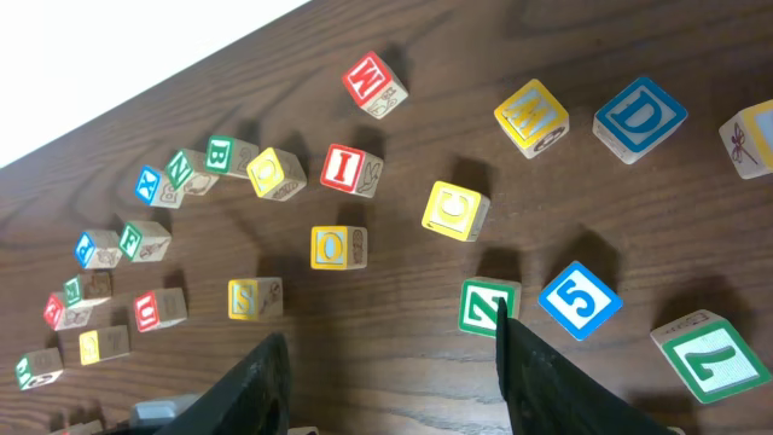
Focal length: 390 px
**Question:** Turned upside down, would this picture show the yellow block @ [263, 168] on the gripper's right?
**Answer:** yes

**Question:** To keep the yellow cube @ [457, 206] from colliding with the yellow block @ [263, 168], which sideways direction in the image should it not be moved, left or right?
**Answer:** left

